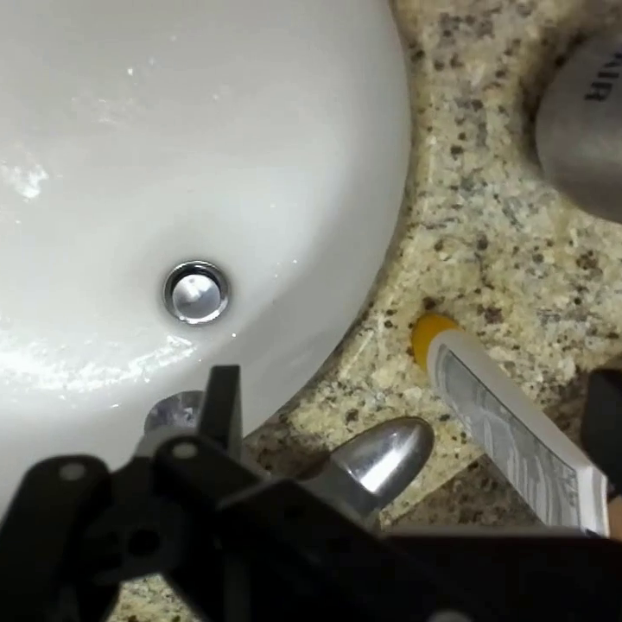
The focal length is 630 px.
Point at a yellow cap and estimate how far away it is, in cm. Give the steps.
Location: (434, 322)
Edge pixels: (414, 356), (444, 316)
Size in pixels = √((444 - 414)² + (356 - 316)²) = 50 px
Physical size ≈ 2.8 cm
Distance = focal length × physical size / size in pixels = 630 × 2.8 / 50 = 35.3 cm
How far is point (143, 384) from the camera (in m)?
0.363
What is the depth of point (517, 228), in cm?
34.8
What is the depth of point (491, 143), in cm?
32.8
